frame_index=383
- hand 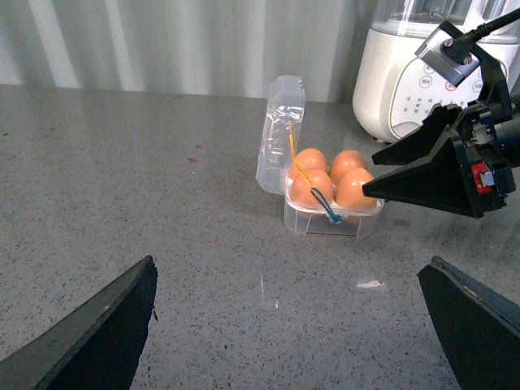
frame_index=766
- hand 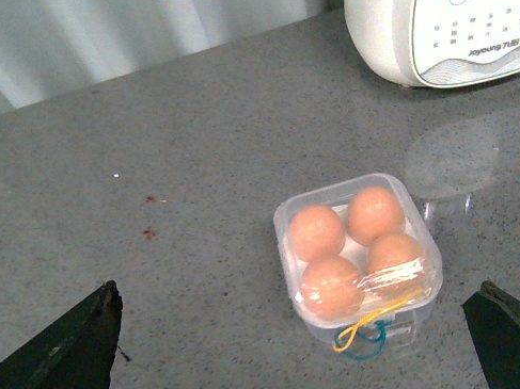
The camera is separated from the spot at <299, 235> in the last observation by 29.9 cm.
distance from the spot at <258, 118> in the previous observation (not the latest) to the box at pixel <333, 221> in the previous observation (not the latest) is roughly 37.6 cm
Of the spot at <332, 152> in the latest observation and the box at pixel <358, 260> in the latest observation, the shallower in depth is the box at pixel <358, 260> in the latest observation.
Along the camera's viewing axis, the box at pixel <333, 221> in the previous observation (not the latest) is 31.4 cm out.
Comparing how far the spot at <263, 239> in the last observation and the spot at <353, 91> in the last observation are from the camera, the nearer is the spot at <263, 239> in the last observation.
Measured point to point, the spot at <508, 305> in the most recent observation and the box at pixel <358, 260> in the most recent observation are 19.6 cm apart.
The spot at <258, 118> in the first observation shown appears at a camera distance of 63.5 cm.
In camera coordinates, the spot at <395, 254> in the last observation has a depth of 26.9 cm.
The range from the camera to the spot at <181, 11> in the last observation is 60.4 cm.
